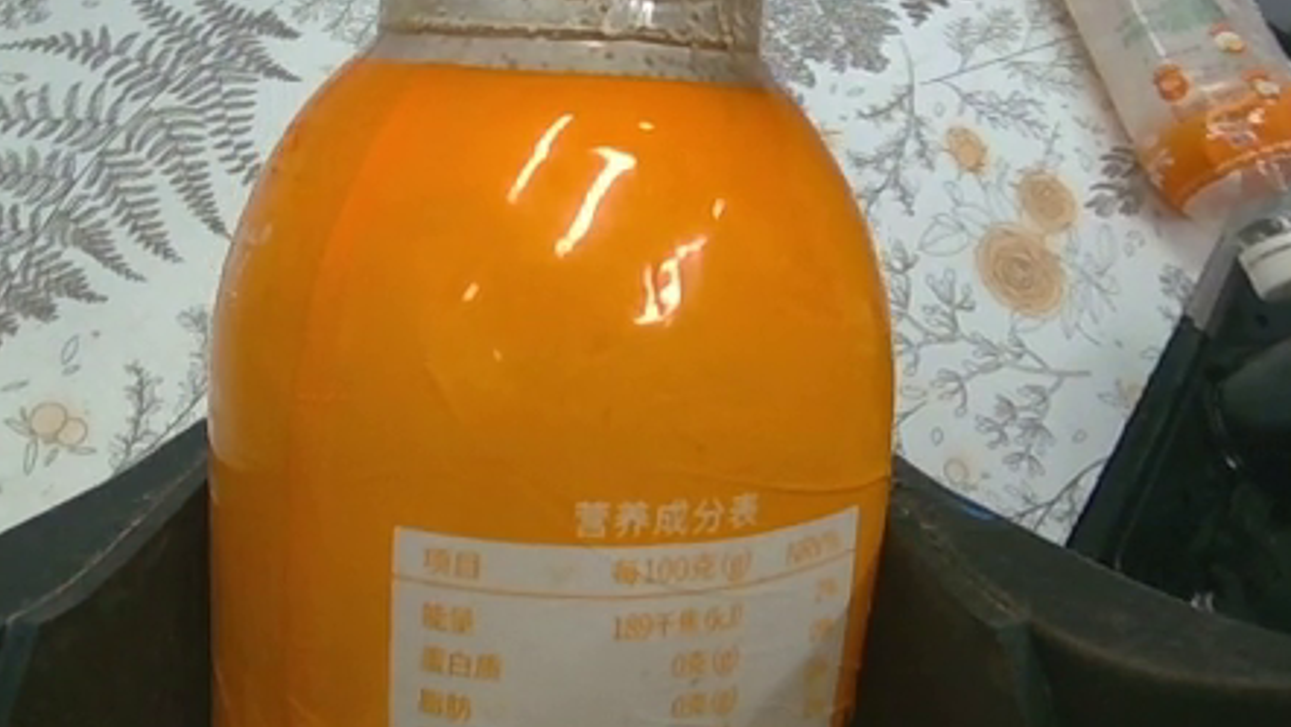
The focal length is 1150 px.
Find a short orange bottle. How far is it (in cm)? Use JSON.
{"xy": [550, 448], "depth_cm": 7.9}
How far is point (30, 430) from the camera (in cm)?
32.2
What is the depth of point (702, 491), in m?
0.081
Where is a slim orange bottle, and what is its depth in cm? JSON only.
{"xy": [1163, 7], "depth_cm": 47.4}
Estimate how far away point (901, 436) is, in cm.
40.0
